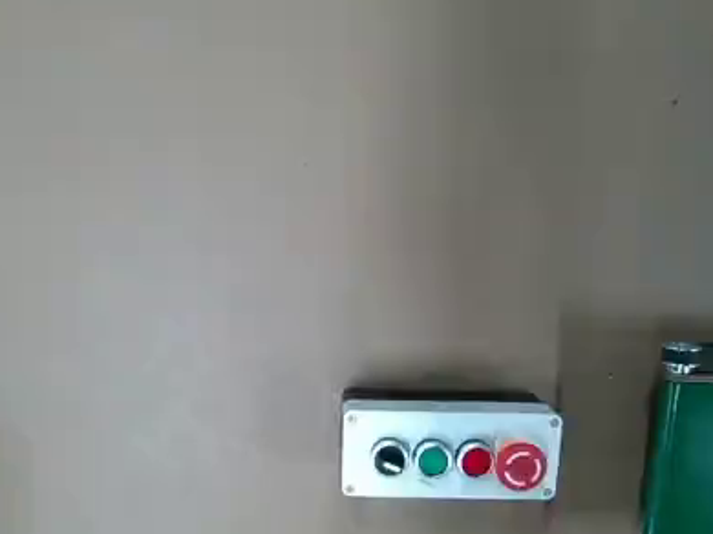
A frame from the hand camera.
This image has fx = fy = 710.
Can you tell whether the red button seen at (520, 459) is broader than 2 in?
Nope
